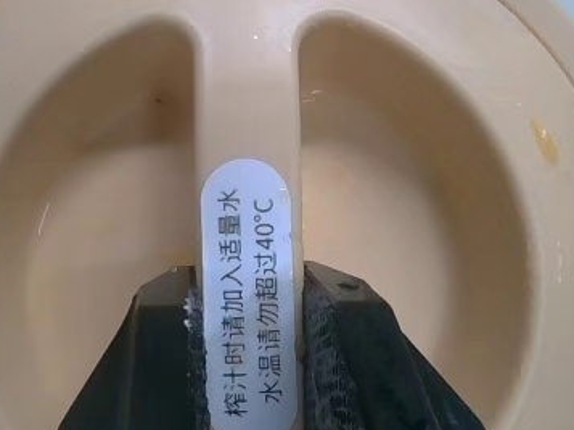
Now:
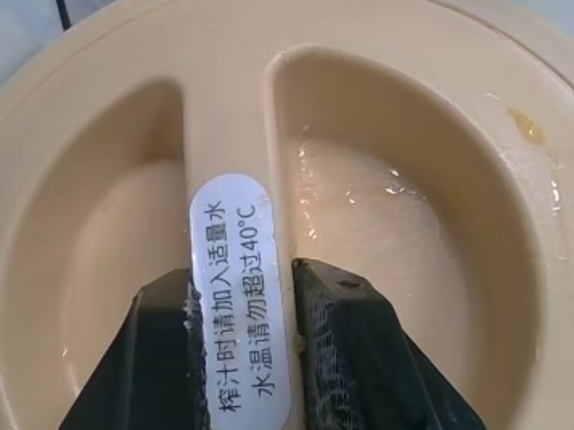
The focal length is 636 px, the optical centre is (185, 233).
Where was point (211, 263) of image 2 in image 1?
moved
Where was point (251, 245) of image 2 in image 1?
moved
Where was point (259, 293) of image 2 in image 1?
moved
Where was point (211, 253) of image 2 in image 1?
moved
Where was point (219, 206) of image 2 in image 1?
moved
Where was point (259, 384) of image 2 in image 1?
moved
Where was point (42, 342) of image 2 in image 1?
hidden
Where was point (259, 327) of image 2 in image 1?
moved
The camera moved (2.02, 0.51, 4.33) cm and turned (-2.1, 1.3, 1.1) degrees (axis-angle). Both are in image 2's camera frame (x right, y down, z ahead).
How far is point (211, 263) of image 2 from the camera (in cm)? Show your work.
Match in image 1: it moved, so can't triangulate
Depth ≈ 9.8 cm
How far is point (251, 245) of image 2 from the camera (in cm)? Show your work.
Match in image 1: it moved, so can't triangulate
Depth ≈ 9.8 cm
